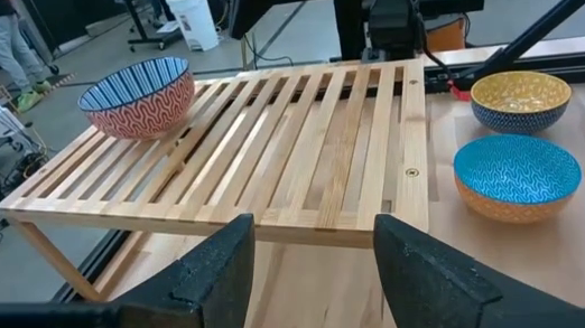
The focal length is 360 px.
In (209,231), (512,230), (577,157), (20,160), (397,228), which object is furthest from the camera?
(20,160)

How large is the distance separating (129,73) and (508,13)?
328.7cm

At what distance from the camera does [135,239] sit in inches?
20.03

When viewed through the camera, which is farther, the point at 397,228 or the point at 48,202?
the point at 48,202

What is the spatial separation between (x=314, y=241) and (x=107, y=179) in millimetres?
216

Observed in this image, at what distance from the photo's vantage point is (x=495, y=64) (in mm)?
604

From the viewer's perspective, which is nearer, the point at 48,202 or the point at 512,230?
the point at 48,202

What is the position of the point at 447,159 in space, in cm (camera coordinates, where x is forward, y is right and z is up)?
(51.0, 21.5, 0.6)

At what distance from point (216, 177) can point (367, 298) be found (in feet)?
0.65

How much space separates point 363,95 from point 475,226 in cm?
20.1

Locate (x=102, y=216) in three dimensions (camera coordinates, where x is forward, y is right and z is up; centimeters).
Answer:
(29.9, -16.0, -4.4)

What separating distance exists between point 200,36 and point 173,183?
3798mm

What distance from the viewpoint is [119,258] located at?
1.575ft

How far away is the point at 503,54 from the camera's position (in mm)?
597

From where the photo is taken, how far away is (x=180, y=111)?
35.7 centimetres

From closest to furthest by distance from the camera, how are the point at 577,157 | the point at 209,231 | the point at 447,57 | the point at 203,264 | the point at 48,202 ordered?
the point at 203,264, the point at 209,231, the point at 48,202, the point at 577,157, the point at 447,57

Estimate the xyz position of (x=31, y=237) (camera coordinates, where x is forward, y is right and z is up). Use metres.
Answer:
(0.343, -0.255, -0.072)

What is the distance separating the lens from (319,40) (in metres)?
3.27

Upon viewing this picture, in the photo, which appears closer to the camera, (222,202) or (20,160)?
(222,202)

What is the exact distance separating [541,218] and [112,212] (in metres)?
0.41

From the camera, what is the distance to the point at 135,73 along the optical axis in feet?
1.34

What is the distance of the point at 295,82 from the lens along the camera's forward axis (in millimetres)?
424

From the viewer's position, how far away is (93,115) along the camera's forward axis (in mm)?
331
